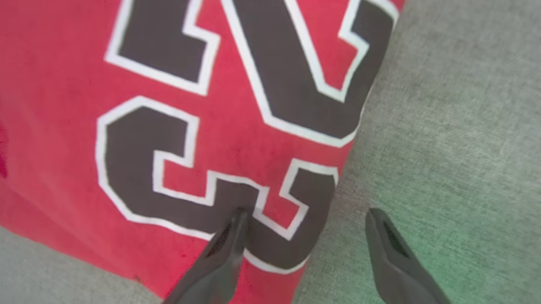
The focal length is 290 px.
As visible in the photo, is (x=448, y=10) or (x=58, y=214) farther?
(x=58, y=214)

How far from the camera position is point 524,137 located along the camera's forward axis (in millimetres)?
93

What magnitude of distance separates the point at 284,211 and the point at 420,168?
0.053 m

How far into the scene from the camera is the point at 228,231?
0.093 metres

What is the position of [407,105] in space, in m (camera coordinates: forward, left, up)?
(0.104, -0.051, 0.017)

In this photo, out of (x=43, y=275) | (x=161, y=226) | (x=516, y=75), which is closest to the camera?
(x=516, y=75)

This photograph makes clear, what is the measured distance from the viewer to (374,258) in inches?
3.35

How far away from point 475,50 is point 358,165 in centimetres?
5.9

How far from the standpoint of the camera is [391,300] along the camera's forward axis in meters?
0.074

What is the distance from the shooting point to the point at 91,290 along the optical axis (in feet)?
0.515

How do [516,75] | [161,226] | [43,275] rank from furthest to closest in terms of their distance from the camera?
[43,275], [161,226], [516,75]

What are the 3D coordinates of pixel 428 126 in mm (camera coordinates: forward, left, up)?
(102, -58, 10)

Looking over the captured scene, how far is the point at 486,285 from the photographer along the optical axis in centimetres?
9.5

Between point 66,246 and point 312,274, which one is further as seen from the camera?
point 66,246

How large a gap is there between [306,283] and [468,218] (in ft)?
0.219

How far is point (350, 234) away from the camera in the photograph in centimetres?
11.0

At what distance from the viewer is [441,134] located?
0.101m

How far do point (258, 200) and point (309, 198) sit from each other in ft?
0.061

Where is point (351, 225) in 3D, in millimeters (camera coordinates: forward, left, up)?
(110, -32, -28)

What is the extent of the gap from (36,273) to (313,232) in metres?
0.167

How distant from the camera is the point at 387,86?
0.107 m

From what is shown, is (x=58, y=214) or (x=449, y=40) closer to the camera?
(x=449, y=40)

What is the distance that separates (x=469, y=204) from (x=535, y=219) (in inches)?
0.91
